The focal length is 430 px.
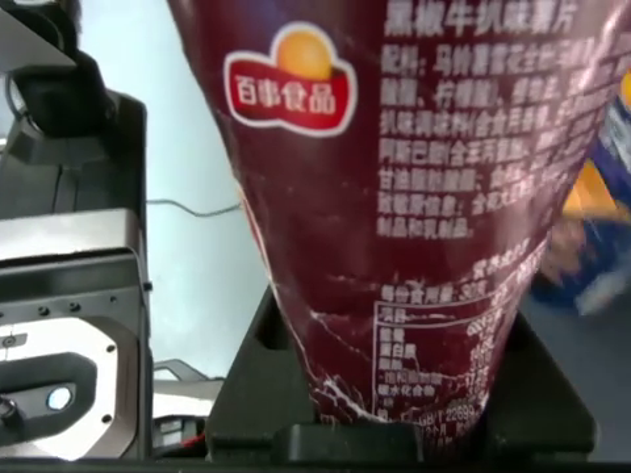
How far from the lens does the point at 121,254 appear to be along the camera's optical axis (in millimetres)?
401

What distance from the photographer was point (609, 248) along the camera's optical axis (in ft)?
0.644

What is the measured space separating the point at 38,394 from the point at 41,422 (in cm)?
2.4

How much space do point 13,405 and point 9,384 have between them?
1.7 cm

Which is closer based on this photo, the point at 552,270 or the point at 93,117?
the point at 552,270

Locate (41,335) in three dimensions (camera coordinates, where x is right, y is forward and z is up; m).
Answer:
(-0.220, 0.359, -0.080)

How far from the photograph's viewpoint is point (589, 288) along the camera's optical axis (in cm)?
21.9

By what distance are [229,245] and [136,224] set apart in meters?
0.980

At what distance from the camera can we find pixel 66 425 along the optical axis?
33.0 centimetres

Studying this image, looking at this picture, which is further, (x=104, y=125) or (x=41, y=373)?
(x=104, y=125)

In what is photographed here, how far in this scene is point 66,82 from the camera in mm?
422

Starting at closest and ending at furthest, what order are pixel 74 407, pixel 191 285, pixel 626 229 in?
pixel 626 229
pixel 74 407
pixel 191 285

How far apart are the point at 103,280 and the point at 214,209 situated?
3.553ft

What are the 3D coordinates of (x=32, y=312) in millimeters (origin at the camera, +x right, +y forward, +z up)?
(-242, 383, -65)

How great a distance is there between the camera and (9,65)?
0.392 m

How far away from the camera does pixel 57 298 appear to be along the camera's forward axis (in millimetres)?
392

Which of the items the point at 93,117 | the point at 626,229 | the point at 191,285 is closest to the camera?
the point at 626,229

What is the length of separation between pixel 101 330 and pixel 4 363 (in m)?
0.068

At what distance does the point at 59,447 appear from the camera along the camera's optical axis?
1.031 feet

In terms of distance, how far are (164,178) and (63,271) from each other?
4.106 ft

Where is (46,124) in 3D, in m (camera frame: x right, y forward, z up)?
(-0.268, 0.445, 0.113)

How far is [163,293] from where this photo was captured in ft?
4.339

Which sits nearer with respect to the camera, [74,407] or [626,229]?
[626,229]
